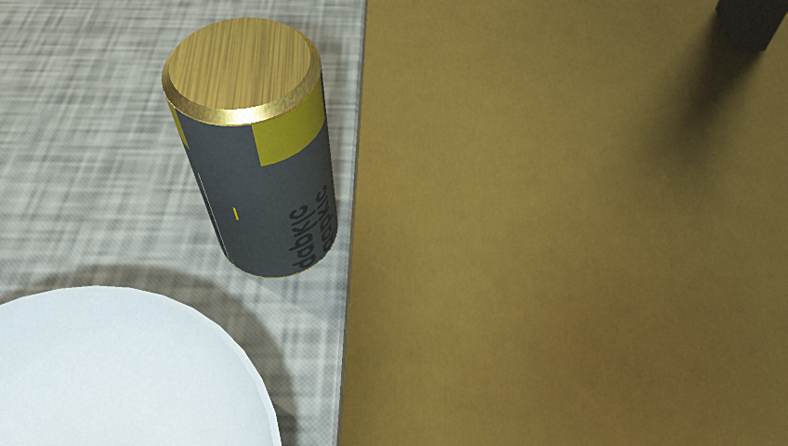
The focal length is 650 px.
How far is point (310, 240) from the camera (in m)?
0.33
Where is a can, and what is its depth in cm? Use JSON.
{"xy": [256, 141], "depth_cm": 26.2}
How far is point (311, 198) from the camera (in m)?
0.31
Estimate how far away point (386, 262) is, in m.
1.31
